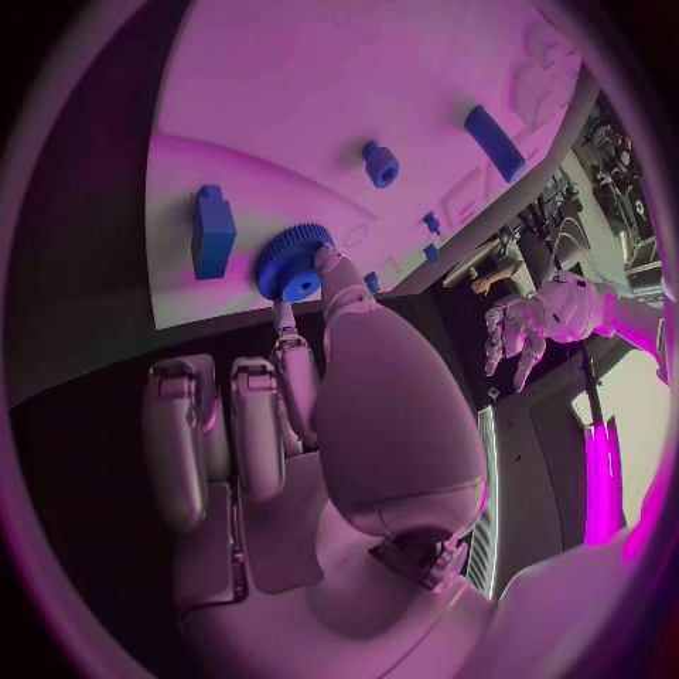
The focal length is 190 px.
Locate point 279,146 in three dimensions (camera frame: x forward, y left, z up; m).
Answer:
(0.051, 0.019, 0.053)

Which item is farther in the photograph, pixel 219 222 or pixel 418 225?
pixel 418 225

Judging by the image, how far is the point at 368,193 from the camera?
0.096 m

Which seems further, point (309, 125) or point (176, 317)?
point (176, 317)

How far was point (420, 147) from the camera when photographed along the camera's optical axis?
7.9 cm

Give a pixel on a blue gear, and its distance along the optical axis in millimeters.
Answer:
[294,263], 111 millimeters

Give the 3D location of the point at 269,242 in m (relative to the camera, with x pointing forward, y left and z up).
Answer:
(0.104, 0.039, 0.046)

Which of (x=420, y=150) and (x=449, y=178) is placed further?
(x=449, y=178)

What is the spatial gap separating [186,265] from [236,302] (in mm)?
57

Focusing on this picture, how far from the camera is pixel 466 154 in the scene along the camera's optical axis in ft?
0.352

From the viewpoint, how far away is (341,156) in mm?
67

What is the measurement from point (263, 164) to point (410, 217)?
5.99 inches

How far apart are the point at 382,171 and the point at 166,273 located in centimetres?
11.2

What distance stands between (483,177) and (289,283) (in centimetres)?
21.9

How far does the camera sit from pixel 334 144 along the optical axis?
61 millimetres

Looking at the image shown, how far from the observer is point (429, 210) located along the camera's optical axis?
6.68 inches

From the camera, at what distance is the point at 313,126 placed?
5.1 centimetres

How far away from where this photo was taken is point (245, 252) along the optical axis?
0.329 ft
